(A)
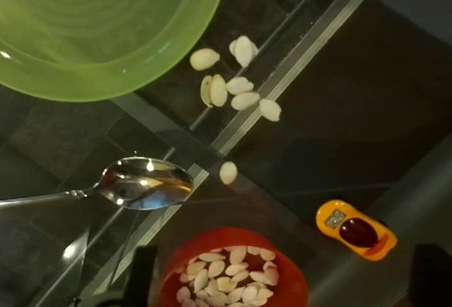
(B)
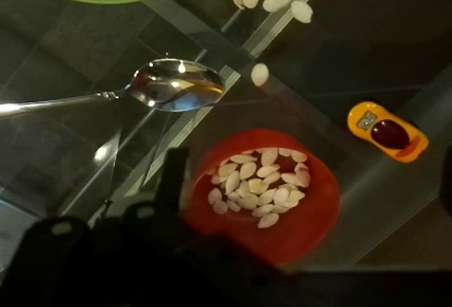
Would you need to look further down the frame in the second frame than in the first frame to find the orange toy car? no
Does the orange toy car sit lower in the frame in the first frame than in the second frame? yes
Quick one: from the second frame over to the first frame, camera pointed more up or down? up
